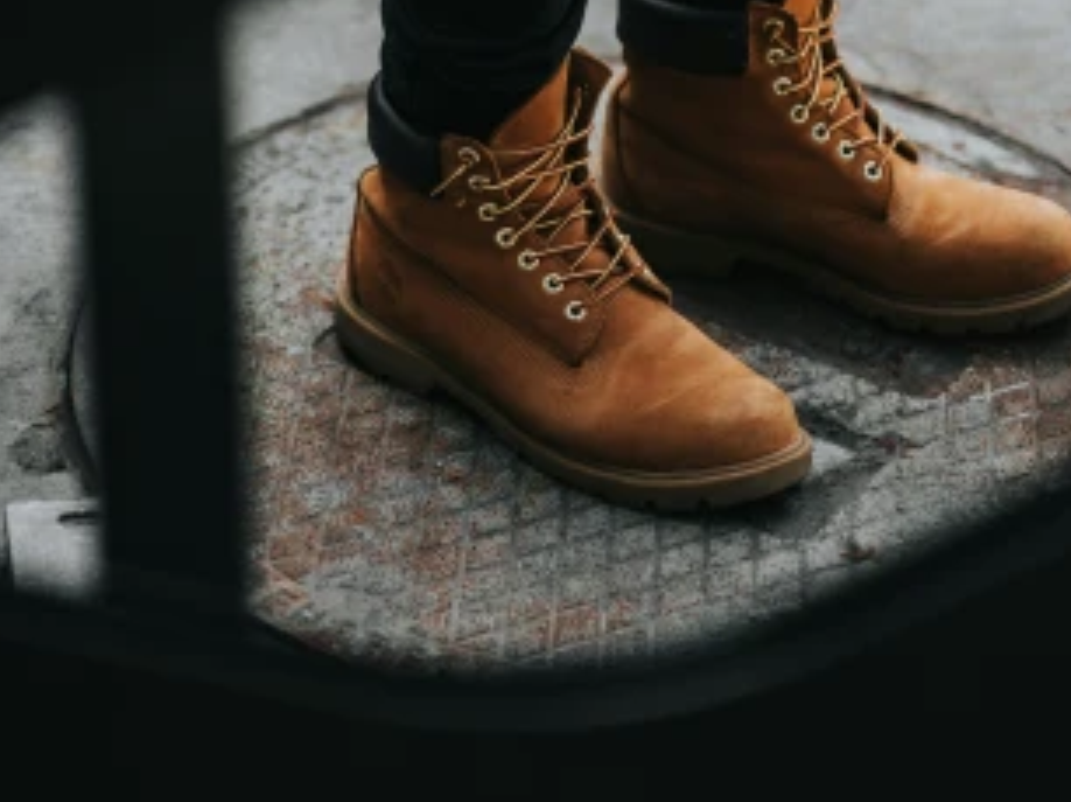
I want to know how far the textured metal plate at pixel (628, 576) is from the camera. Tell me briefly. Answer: Looks like 2.53 metres.
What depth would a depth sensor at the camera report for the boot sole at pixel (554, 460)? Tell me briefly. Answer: Around 2.59 metres.
